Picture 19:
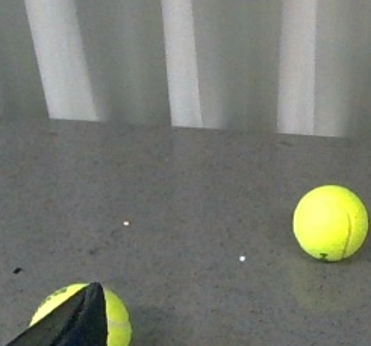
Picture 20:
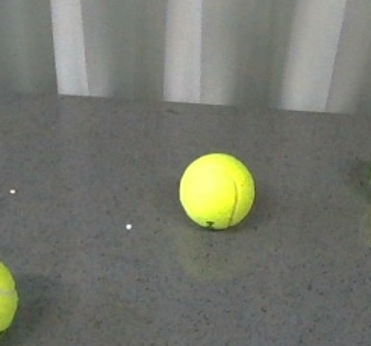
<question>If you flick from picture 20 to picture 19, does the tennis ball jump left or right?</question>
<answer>Right.</answer>
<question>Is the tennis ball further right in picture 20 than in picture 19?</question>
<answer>No.</answer>
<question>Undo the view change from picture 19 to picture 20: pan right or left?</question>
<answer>Left.</answer>
